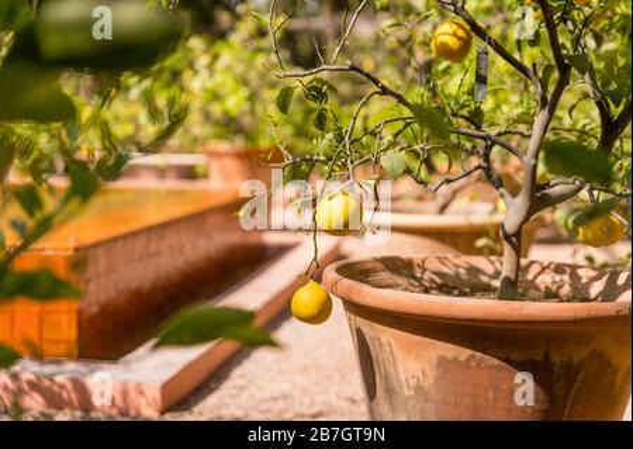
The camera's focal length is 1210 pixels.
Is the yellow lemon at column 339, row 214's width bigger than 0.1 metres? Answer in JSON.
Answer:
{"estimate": false}
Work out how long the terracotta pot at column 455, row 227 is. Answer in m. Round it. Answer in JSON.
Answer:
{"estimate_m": 0.5}
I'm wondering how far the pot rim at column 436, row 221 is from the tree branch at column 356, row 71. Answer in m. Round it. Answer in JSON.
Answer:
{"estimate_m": 1.6}
